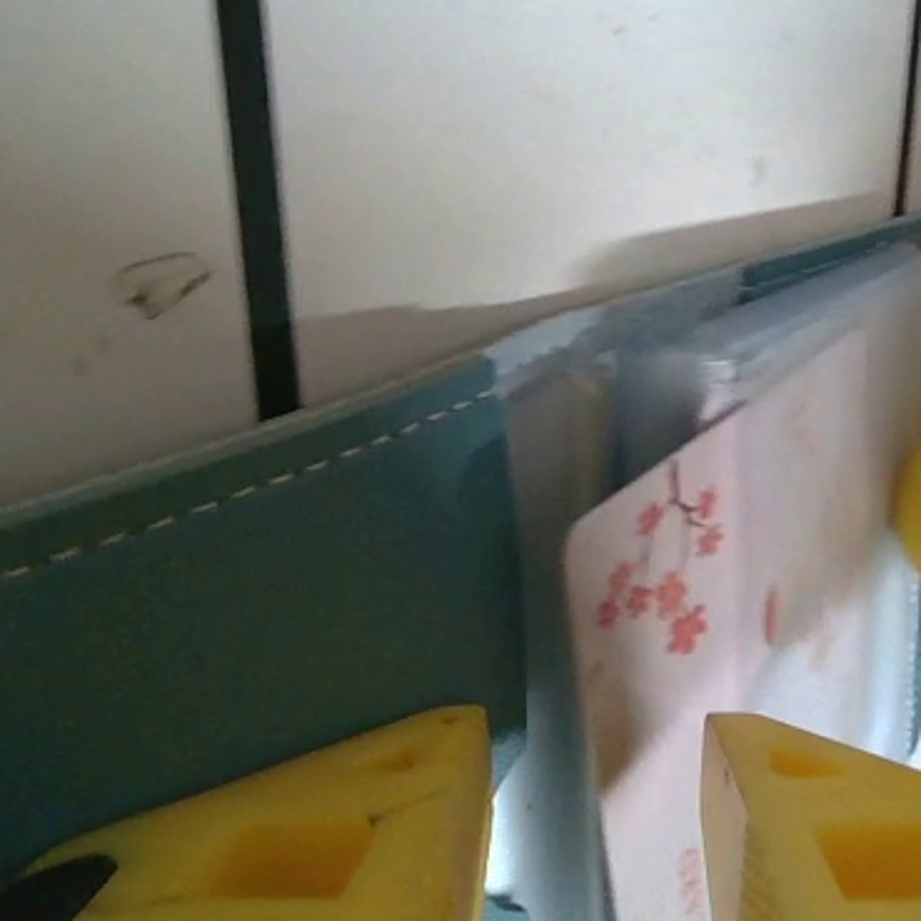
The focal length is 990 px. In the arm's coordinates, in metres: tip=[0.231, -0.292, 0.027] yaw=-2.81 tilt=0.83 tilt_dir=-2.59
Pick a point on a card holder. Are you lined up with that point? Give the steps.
Card holder: pixel (165, 642)
Going straight down, the gripper lands at: (595, 756)
Gap right in the picture ≈ -0.034 m
Gap up in the picture ≈ 0.023 m
Picture right, in the arm's axes = (cos(yaw), sin(yaw)) = (cos(-2.81), sin(-2.81)) = (-0.946, -0.326)
Picture up, in the arm's axes = (-sin(yaw), cos(yaw)) = (0.326, -0.946)
Move = gap right * picture right + gap up * picture up = -0.034 * (-0.946, -0.326) + 0.023 * (0.326, -0.946) = (0.040, -0.011) m
Target = tip + move = (0.231, -0.292) + (0.040, -0.011) = (0.271, -0.303) m
Distance to move = sqrt(0.040^2 + (-0.011)^2) = 0.041 m
Lined up (within 0.02 m)? 0.041 >= 0.02, so no
